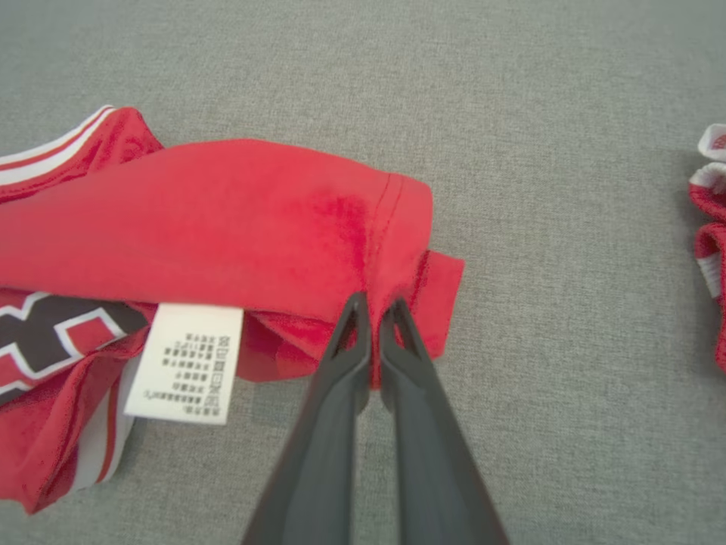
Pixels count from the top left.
- please estimate depth for the garment at (217, 225)
- I'd say 0.128 meters.
- How far does the surface at (644, 434) lie from the point of view of this shot?
- Somewhere near 0.160 meters.
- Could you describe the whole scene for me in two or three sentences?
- A crumpled red garment with white and black trim lies on the left of a grey surface, with a white printed label sticking out. Two dark gripper fingers reach in from the bottom and meet at the fabric's edge. More red and white fabric is partly visible at the right edge.
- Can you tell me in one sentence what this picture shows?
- A gripper is closing on the edge of a red garment with a white label, lying on a plain grey surface.
- I want to know how far the surface at (300, 158) is from the camera.
- The camera is 0.144 meters from the surface at (300, 158).
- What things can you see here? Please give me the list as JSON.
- ["red garment with black and white trim", "white care label", "red and white fabric at the right edge", "gripper fingers", "grey surface"]
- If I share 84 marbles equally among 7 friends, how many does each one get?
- Each friend gets 12 marbles.
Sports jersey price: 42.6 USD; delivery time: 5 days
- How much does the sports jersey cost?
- 42.6 USD
